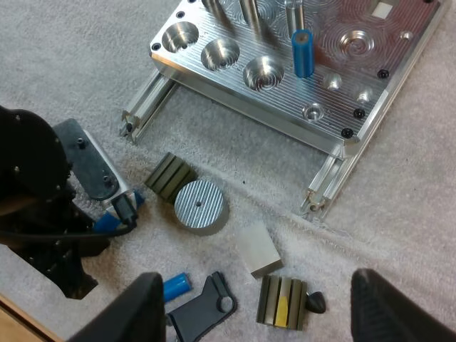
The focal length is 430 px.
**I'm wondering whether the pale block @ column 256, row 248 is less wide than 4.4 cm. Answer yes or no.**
yes

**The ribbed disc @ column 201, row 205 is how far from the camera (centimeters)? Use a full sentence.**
The distance between the lens and the ribbed disc @ column 201, row 205 is 41.8 cm.

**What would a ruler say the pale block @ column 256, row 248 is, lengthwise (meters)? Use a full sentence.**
At its longest, the pale block @ column 256, row 248 measures roughly 0.046 m.

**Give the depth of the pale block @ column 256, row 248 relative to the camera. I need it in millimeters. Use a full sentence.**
In this image, the depth of the pale block @ column 256, row 248 is roughly 386 mm.

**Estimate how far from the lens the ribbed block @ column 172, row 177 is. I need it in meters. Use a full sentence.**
Along the camera's viewing axis, the ribbed block @ column 172, row 177 is 0.430 m out.

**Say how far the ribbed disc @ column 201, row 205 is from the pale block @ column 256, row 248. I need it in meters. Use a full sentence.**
The distance of the ribbed disc @ column 201, row 205 from the pale block @ column 256, row 248 is about 0.071 m.

